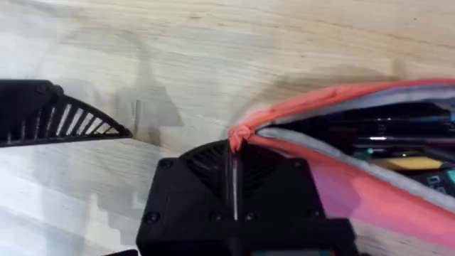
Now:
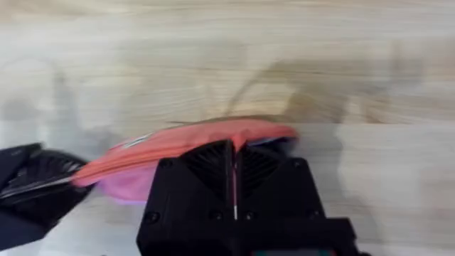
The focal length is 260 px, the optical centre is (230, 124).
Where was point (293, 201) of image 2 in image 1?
on the gripper
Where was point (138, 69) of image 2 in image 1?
[307, 22]
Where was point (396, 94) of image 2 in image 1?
out of view
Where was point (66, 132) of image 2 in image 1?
[188, 84]
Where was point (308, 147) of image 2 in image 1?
out of view
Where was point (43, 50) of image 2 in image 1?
out of view
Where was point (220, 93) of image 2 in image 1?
[418, 74]
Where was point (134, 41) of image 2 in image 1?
out of view
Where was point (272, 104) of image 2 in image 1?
out of view
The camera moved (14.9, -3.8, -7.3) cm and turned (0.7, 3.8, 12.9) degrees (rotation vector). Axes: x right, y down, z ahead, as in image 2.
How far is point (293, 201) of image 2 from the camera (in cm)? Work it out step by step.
In image 1: it moves with the camera, so can't triangulate
Depth by eye ≈ 12.1 cm
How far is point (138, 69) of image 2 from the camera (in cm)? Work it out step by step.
In image 1: (307, 22)
Lens distortion: small
With the camera's turn undone = (307, 22) rotated by (-0.7, -3.8, -12.9) degrees = (265, 15)
Shift in x = 265 - 138 = 127 px
Pixels from centre = 265 - 230 = 35 px
Depth = (focal length × move right - pixels from centre × move ahead) / shift = (260 × 14.9 - 35 × (-7.3)) / 127 = (3874 - (-255.5)) / 127 = 4129.5 / 127 = 32.5 cm
